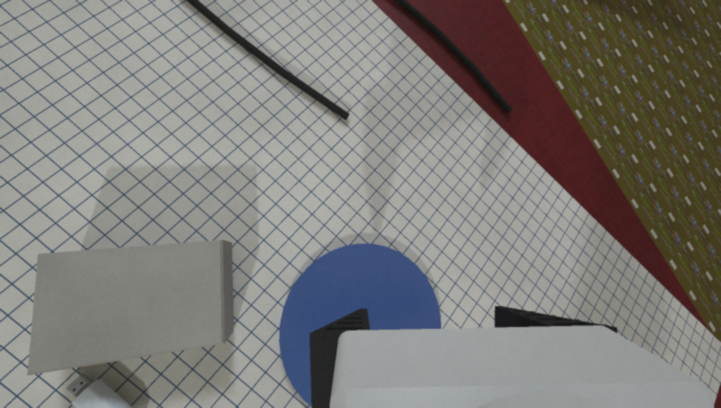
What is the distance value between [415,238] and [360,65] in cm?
13.5

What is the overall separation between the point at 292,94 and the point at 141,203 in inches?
4.45

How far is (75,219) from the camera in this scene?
0.505 ft

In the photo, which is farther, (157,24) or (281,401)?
(157,24)

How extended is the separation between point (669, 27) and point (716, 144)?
66.8cm

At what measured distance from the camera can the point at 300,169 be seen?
189mm

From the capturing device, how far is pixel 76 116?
0.535 feet

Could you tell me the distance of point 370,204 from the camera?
196 millimetres

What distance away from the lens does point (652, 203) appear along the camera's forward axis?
1.268 meters

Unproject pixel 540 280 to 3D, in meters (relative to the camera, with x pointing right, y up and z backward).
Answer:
(0.137, -0.058, -0.218)

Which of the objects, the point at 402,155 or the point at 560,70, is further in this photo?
the point at 560,70

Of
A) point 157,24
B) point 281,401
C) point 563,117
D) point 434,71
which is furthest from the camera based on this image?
point 563,117

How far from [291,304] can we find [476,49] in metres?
0.250

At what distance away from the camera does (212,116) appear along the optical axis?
0.596 feet

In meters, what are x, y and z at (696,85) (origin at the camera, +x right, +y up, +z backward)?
(1.771, 0.625, -1.509)

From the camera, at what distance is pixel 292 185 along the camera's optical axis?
186 mm

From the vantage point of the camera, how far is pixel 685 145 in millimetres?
1397
